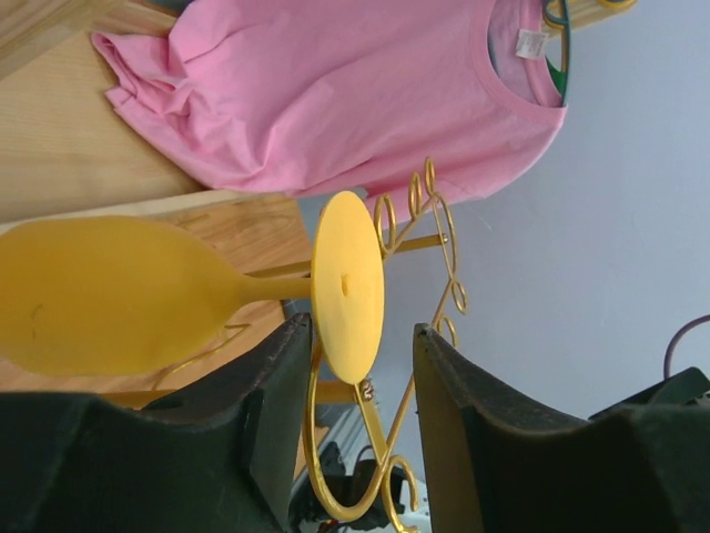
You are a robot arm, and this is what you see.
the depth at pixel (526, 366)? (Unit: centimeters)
Roughly 81.2 centimeters.
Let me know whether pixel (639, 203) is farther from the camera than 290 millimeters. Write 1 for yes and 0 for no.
1
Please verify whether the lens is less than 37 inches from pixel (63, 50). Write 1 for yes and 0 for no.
1
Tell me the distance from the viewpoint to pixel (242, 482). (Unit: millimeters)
The depth is 70 millimeters.
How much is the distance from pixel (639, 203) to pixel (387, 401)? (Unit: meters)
Estimated: 0.618 meters.
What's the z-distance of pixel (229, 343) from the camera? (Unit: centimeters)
The depth is 57.9 centimeters.
